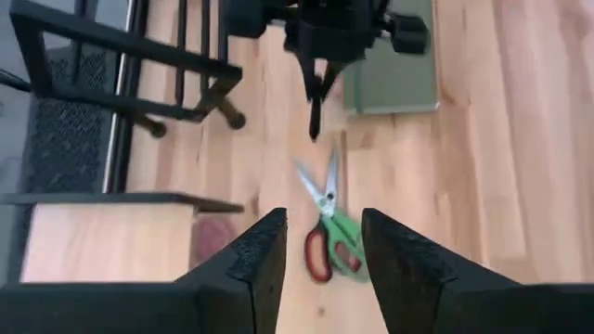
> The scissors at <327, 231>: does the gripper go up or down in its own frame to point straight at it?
down
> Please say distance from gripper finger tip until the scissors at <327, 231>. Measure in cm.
31.2 cm
